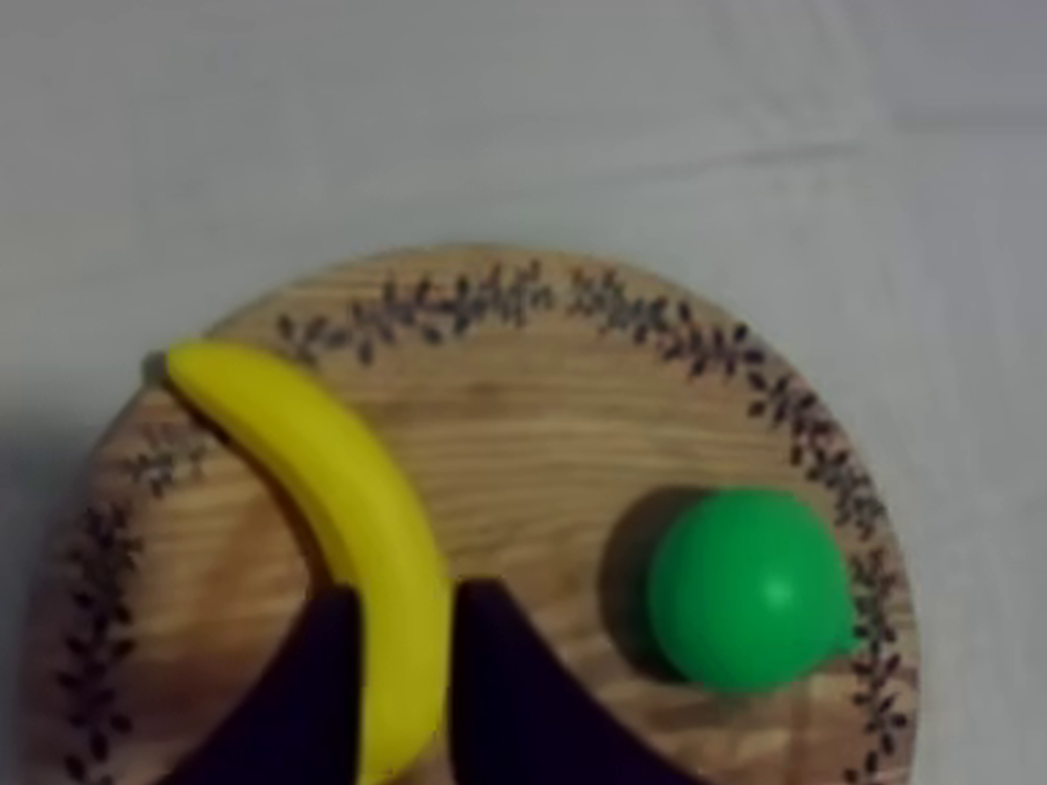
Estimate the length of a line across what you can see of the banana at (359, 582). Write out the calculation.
Actual size: about 12.9 cm
Opposite edges: (251, 347), (431, 738)
Apparent size = sqrt((431 - 251)^2 + (738 - 347)^2) = 430 px
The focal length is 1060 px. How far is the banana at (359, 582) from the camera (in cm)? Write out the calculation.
Depth = focal length * actual size / apparent size = 1060 * 12.9 / 430 = 31.8 cm
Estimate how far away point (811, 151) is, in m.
0.42
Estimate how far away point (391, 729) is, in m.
0.30
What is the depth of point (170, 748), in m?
0.32
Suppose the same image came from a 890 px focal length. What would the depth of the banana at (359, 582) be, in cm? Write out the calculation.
Depth = focal length * actual size / apparent size = 890 * 12.9 / 430 = 26.7 cm
